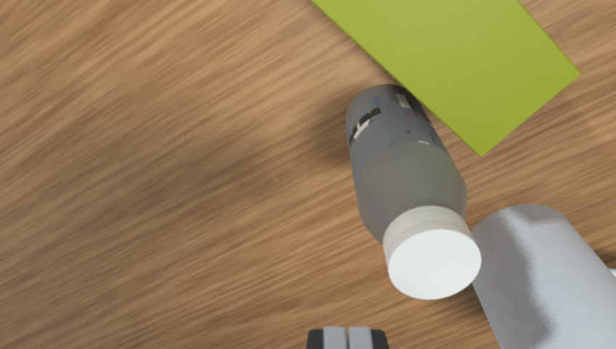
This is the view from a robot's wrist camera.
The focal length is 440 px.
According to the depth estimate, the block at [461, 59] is 7 inches from the camera.
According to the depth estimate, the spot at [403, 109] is 8 inches from the camera.
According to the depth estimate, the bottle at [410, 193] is 6 inches from the camera.
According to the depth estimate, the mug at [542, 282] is 9 inches from the camera.
